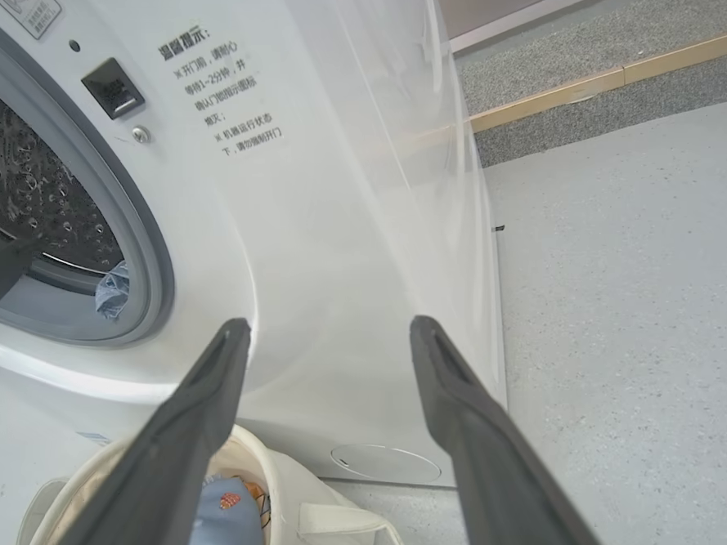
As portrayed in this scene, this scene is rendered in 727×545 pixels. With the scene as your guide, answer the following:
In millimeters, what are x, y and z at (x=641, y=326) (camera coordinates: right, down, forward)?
(342, 67, 518)

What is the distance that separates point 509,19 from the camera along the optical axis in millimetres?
926

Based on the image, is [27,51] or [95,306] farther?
[95,306]

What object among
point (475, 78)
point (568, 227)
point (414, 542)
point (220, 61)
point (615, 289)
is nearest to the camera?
point (220, 61)

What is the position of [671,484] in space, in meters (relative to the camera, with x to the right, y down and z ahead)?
(0.294, 0.203, 0.397)

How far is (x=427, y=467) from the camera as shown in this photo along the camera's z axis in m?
0.403

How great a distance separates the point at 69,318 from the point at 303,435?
0.261 meters

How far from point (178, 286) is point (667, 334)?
0.545 meters

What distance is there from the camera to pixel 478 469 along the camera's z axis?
0.069m

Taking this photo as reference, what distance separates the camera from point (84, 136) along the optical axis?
0.195 metres

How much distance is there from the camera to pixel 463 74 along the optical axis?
93.6cm

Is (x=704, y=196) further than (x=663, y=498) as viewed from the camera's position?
Yes

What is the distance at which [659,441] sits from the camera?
1.397ft

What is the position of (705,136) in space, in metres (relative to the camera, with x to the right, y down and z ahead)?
(0.576, -0.229, 0.703)

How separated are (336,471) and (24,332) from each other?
381mm

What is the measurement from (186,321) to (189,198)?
0.464 ft

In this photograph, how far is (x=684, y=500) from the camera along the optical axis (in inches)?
15.13

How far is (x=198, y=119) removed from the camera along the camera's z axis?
0.158 metres

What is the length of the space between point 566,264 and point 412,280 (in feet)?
1.623

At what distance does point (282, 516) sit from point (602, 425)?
0.362 m

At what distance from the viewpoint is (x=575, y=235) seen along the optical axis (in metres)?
0.657

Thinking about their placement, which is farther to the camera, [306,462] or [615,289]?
[615,289]

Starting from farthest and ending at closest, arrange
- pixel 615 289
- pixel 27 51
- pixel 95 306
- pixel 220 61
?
1. pixel 615 289
2. pixel 95 306
3. pixel 27 51
4. pixel 220 61
